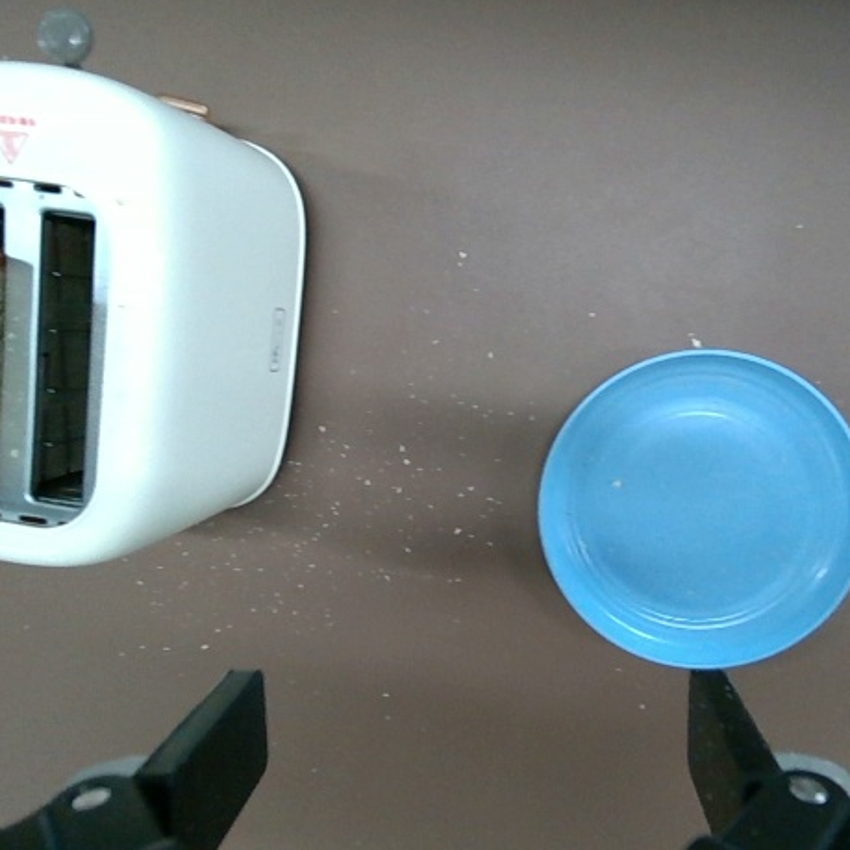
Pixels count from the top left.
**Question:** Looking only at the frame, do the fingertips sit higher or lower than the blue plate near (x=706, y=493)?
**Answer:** lower

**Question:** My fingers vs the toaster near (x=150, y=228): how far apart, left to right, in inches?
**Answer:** left: 5.8 inches

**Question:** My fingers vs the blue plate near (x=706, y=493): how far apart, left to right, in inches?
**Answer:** right: 4.9 inches

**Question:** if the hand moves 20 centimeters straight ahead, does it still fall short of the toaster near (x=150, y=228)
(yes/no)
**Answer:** no

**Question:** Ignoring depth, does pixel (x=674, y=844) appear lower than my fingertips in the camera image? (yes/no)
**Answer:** yes

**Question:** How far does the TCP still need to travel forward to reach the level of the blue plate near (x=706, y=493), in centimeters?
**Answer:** 28.8 centimeters

